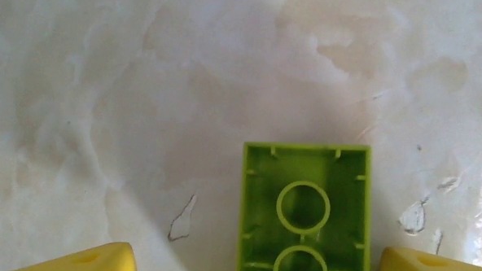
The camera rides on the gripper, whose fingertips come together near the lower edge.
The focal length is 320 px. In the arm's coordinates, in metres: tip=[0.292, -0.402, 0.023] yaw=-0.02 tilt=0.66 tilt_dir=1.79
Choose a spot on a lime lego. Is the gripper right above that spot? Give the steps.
Lime lego: at (301, 239)
Where the gripper would land: (257, 261)
Offset right in the image ≈ 0.013 m
Offset up in the image ≈ 0.007 m
Image right, in the arm's axes = (cos(yaw), sin(yaw)) = (cos(-0.02), sin(-0.02)) = (1.000, -0.020)
Image up, in the arm's axes = (-sin(yaw), cos(yaw)) = (0.020, 1.000)
Move = offset right * image right + offset up * image up = 0.013 * (1.000, -0.020) + 0.007 * (0.020, 1.000) = (0.013, 0.007) m
Goal = tip + move = (0.292, -0.402) + (0.013, 0.007) = (0.305, -0.395) m
Length of the move = sqrt(0.013^2 + 0.007^2) = 0.015 m
Lined up (within 0.02 m)? 0.015 < 0.02, so yes
